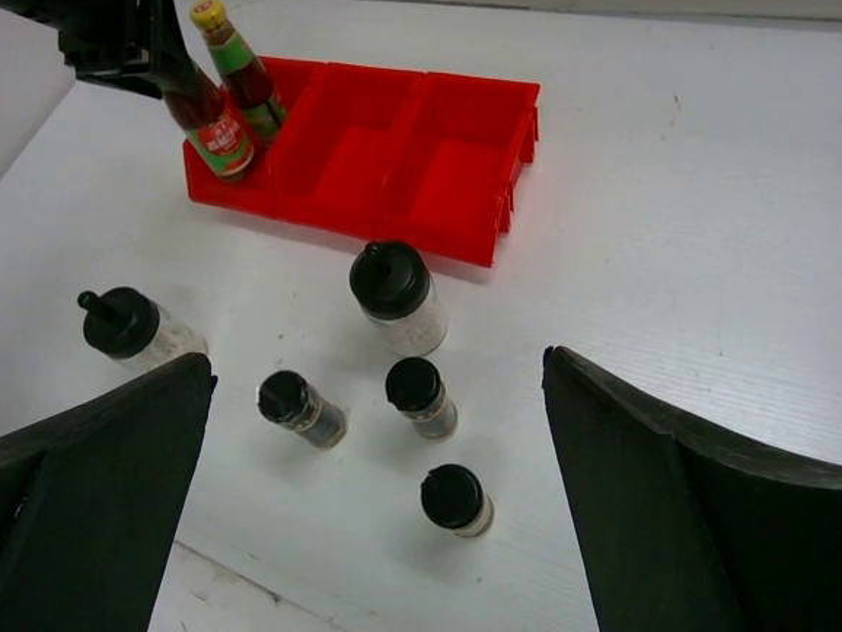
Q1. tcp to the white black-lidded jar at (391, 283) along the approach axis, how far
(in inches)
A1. 8.2

